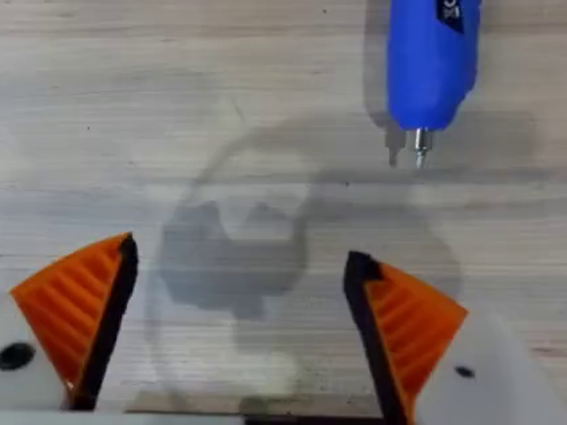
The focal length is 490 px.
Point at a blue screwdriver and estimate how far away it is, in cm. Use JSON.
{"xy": [432, 50], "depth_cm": 24.9}
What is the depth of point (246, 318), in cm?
31.9
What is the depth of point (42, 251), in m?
0.320
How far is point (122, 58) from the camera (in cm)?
30.0
